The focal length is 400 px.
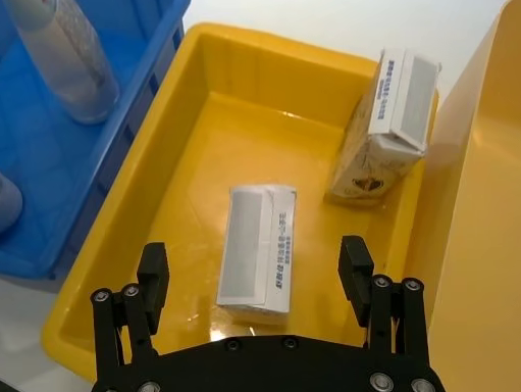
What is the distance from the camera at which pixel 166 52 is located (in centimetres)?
29.1

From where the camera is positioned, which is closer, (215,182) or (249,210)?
(249,210)

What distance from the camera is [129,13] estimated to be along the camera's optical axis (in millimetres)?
325

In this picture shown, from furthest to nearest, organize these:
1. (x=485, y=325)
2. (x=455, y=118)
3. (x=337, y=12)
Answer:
(x=337, y=12), (x=485, y=325), (x=455, y=118)

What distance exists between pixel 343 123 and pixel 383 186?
8.1cm

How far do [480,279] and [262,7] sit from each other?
295 mm

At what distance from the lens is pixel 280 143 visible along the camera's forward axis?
32.5 centimetres

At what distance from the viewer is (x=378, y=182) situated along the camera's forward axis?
0.258 metres

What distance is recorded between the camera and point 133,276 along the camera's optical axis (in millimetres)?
283

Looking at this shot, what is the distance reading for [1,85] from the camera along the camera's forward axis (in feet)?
1.107

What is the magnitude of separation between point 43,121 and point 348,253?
280 mm

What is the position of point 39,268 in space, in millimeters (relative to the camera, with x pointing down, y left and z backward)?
(41, 124, -215)

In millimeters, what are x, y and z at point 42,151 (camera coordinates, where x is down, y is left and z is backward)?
(-36, 177, -315)

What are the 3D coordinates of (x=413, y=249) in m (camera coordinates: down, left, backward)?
(0.030, -0.085, -0.226)

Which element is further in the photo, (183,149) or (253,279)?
(183,149)

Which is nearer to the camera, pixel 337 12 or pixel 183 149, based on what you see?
pixel 183 149

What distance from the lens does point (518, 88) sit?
0.305m

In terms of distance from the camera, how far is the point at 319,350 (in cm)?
11.6

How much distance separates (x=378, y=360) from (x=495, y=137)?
286 mm

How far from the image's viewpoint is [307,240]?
297mm

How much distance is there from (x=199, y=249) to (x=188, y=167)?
0.068m

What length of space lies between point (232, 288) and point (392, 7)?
0.324 meters

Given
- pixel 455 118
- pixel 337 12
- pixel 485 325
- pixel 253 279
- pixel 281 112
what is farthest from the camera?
pixel 337 12
